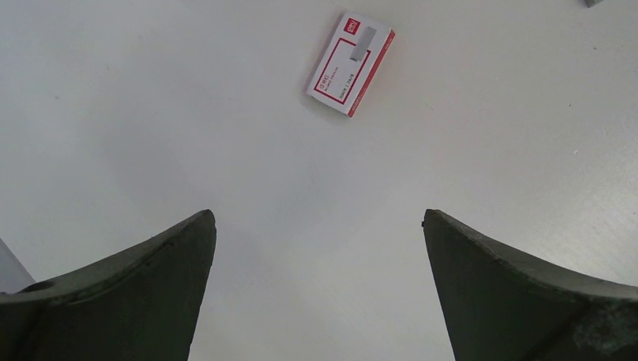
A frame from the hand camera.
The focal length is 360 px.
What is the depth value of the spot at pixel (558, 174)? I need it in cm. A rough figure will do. 23 centimetres.
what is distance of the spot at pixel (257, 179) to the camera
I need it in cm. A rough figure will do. 30 centimetres.
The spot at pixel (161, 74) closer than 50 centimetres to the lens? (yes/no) Yes.
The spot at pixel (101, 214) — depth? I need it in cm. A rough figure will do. 35 centimetres.
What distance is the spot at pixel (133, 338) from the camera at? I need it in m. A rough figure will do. 0.09 metres.
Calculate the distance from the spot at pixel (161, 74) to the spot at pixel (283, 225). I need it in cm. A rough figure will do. 18 centimetres.
